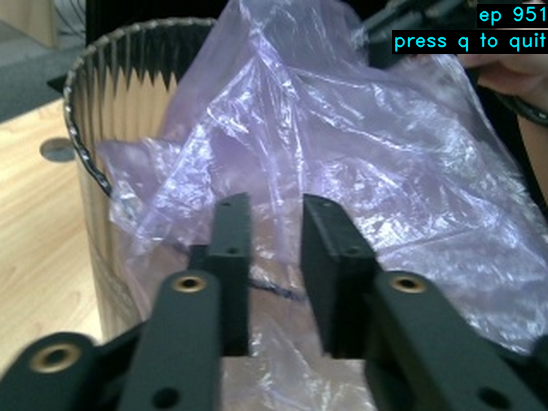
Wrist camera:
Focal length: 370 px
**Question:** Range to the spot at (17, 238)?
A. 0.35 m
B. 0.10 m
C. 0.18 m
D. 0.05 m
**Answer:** A

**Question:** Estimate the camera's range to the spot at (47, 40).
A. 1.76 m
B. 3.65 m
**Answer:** A

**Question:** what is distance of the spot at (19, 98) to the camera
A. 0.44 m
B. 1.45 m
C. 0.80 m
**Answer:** B

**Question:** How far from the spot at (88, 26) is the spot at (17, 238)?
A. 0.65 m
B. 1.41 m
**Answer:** B

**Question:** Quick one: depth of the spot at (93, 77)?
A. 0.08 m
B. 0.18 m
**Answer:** B

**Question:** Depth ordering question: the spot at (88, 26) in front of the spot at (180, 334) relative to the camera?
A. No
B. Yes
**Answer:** A

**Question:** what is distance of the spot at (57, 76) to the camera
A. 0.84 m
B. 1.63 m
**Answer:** B

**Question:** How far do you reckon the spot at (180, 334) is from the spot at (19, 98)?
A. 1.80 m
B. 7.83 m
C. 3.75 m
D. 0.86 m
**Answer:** A

